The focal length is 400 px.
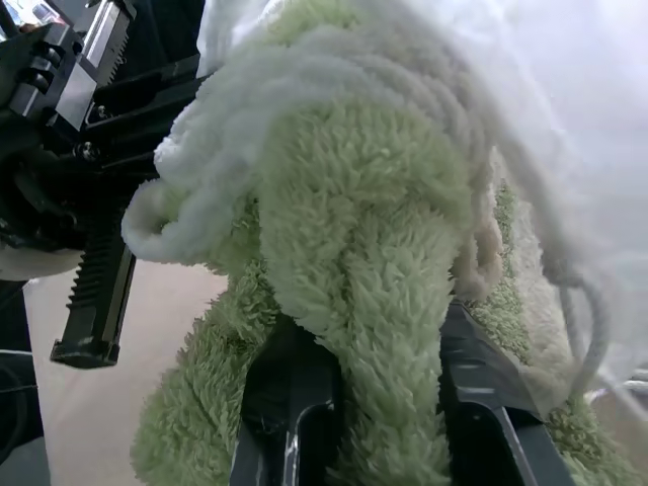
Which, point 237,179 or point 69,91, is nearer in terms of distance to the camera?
point 237,179

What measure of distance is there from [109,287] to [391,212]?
84 millimetres

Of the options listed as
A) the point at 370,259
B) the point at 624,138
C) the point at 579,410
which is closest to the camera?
the point at 370,259

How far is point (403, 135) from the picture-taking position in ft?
0.20

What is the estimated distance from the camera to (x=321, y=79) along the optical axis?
6.5cm

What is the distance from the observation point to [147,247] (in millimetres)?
88

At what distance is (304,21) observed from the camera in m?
0.08

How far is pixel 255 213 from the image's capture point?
2.91 inches

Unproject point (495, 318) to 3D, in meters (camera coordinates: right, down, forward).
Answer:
(0.043, 0.018, 0.095)

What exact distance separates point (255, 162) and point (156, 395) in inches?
2.18

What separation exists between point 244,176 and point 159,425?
5.5 cm

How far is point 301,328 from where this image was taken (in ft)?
0.22

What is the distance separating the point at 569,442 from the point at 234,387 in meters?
0.07

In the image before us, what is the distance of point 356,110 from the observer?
2.42 inches

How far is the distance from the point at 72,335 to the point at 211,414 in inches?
2.05

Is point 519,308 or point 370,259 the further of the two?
point 519,308

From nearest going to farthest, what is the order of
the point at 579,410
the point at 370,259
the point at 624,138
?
the point at 370,259
the point at 579,410
the point at 624,138

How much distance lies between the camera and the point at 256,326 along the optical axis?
0.08 m

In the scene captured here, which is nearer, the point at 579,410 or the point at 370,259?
the point at 370,259

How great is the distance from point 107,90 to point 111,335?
7.1cm

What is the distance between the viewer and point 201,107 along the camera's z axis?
0.258 feet

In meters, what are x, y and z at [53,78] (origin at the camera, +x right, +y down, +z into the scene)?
(-0.069, -0.043, 0.104)

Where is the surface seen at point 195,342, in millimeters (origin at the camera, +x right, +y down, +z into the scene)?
(-26, 22, 87)
